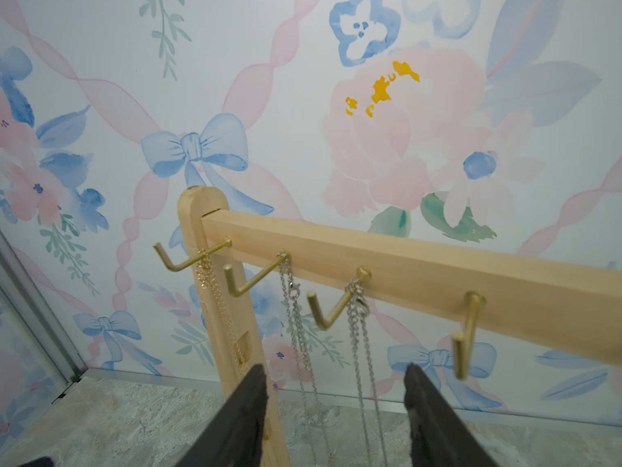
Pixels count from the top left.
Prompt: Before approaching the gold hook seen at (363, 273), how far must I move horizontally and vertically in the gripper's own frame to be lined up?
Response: 0.9 centimetres right and 2.1 centimetres up

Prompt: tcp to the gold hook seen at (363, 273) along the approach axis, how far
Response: about 2.8 centimetres

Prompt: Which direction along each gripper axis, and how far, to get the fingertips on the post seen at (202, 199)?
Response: 7.9 centimetres left, 2.8 centimetres up and 8.2 centimetres forward

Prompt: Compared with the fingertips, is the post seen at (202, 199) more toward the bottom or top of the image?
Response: top

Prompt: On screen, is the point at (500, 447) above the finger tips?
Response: no

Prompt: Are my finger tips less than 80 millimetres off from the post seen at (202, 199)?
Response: no

